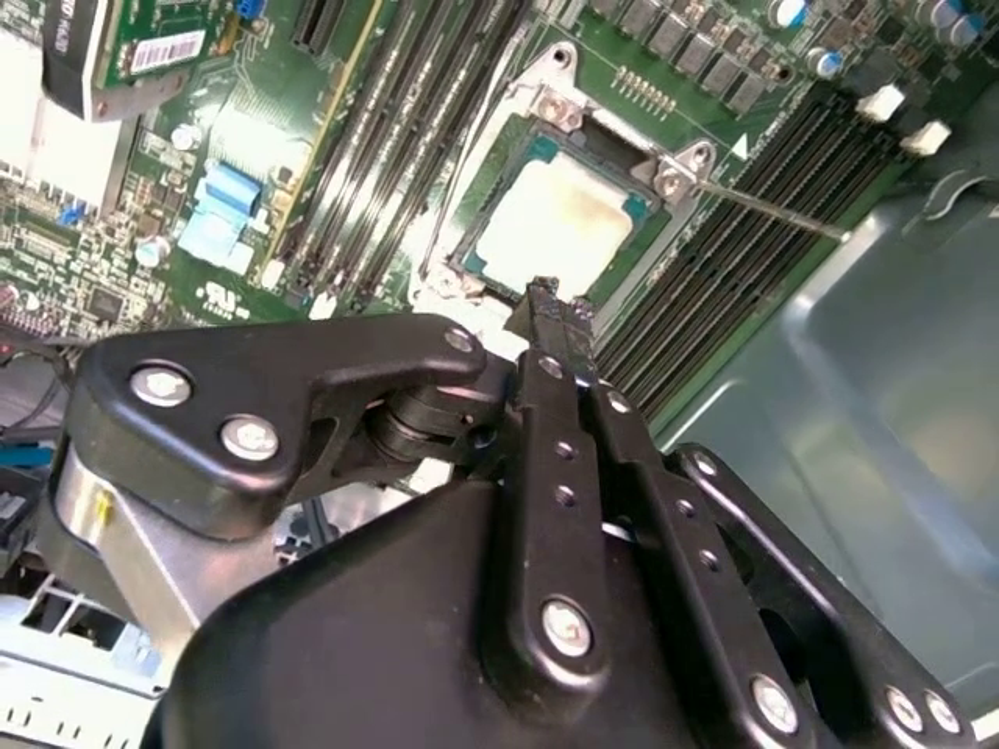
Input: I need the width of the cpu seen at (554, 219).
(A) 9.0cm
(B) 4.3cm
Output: (B)
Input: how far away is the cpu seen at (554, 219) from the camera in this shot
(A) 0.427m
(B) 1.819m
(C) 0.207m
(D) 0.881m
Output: (C)
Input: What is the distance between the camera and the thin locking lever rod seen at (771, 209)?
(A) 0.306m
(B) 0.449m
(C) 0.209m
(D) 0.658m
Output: (C)
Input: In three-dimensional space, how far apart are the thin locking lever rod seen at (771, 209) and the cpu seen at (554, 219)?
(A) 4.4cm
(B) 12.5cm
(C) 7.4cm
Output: (C)
